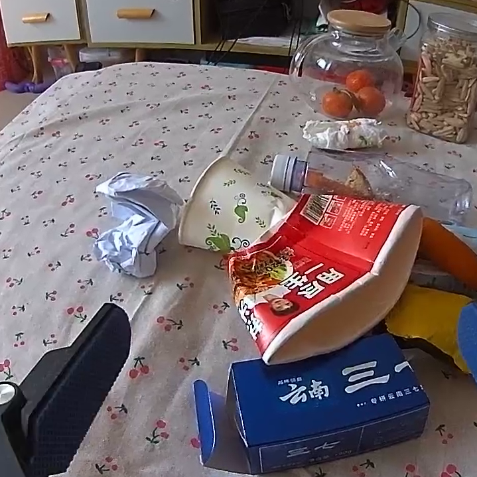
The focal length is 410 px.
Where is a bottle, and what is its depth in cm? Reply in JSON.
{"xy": [326, 172], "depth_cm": 38.9}
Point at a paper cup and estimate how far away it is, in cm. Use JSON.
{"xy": [230, 211], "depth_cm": 31.2}
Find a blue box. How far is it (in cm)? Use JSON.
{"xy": [355, 400], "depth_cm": 20.4}
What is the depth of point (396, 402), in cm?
20.4
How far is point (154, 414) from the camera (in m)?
0.22
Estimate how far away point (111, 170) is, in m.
0.41
